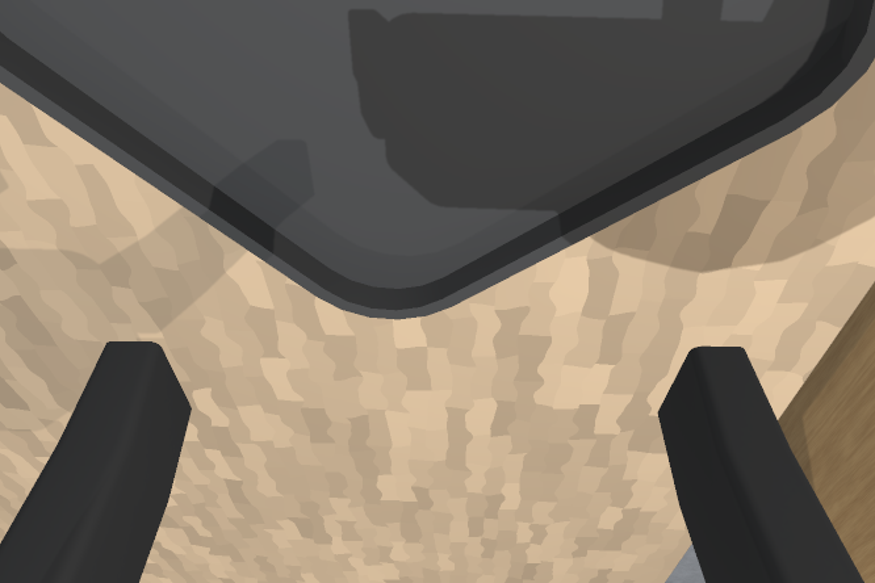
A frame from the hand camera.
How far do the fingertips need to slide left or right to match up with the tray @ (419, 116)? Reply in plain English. 3mm left.
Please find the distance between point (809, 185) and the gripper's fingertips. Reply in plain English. Around 222mm to point (809, 185).
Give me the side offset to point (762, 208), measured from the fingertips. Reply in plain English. Best guess: 135mm right.
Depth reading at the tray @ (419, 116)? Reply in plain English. Looks like 255mm.
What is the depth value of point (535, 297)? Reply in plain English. 334mm.
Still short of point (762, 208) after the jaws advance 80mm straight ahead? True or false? True.
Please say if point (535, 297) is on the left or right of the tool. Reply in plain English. Right, no doubt.
